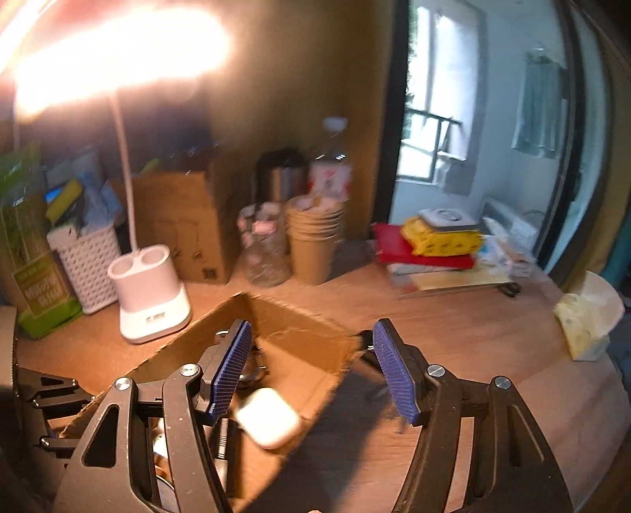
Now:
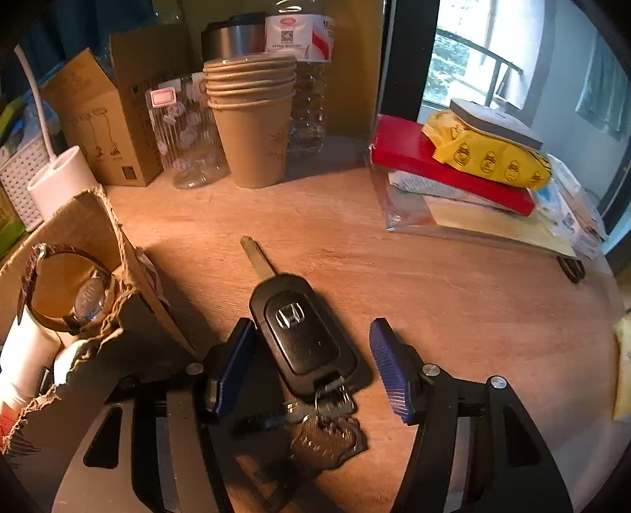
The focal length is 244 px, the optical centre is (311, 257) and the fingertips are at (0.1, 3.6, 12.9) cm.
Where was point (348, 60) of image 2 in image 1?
[357, 191]
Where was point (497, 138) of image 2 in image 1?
[449, 232]
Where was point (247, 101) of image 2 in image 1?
[322, 237]
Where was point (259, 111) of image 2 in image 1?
[327, 242]
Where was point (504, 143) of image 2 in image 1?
[453, 233]
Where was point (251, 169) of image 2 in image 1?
[316, 273]
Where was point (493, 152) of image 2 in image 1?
[446, 241]
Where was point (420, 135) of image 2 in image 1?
[402, 236]
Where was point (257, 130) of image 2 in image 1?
[325, 252]
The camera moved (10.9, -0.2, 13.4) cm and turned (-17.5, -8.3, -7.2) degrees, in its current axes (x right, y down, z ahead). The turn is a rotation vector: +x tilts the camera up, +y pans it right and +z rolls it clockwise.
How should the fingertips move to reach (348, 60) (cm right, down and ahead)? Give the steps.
Same point in image 1: (357, 191)
Lens distortion: too large to triangulate
Estimated depth ≈ 18.7 cm
Right of the camera ≈ 3.8 cm
Down from the camera ≈ -20.3 cm
Offset = (right, down, depth) - fingertips = (3.8, -20.3, 18.7) - (0.1, 3.6, 12.9) = (3.7, -23.9, 5.8) cm
Would closing now pinch that exact spot? no
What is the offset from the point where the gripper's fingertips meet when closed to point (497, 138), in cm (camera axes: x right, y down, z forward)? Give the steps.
Same point in image 1: (449, 232)
Lens distortion: too large to triangulate
Estimated depth ≈ 14.2 cm
Right of the camera ≈ 15.8 cm
Down from the camera ≈ -10.1 cm
Offset = (right, down, depth) - fingertips = (15.8, -10.1, 14.2) - (0.1, 3.6, 12.9) = (15.7, -13.7, 1.3) cm
Would closing now pinch that exact spot? no
